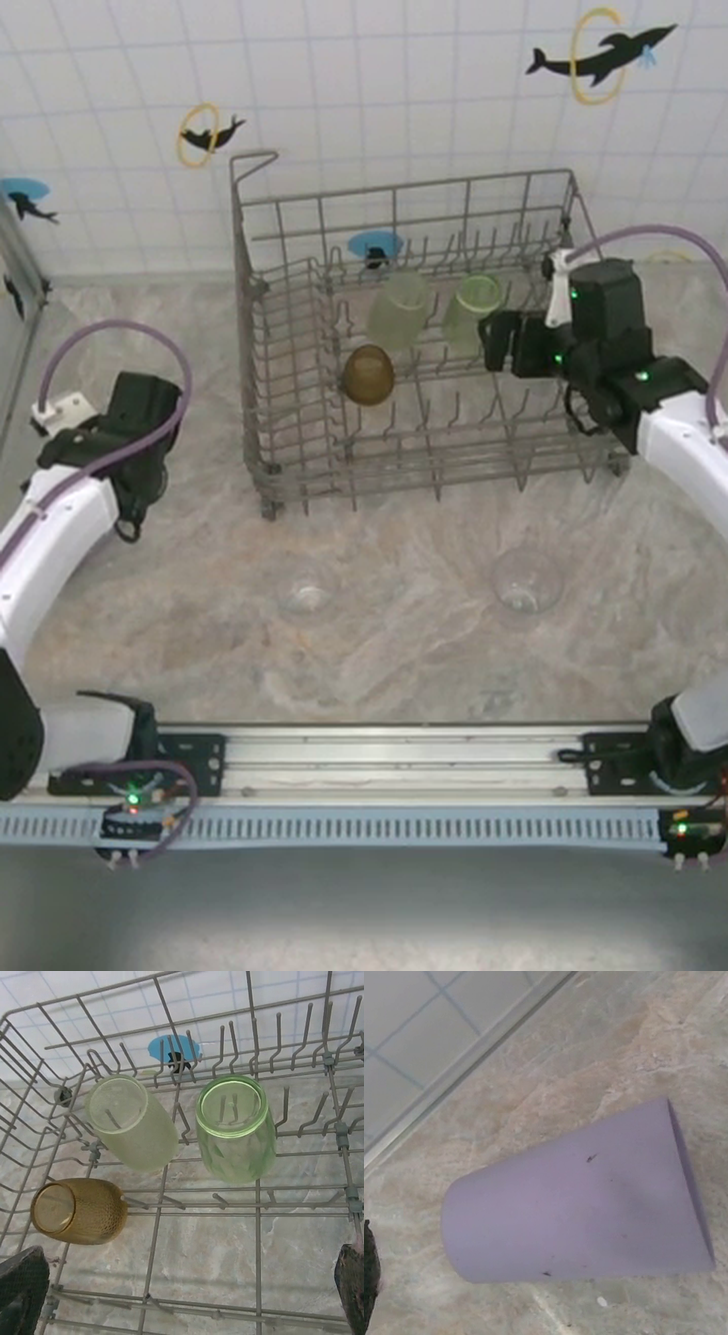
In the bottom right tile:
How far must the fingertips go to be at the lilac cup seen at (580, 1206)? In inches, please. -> 3.2 inches in a straight line.
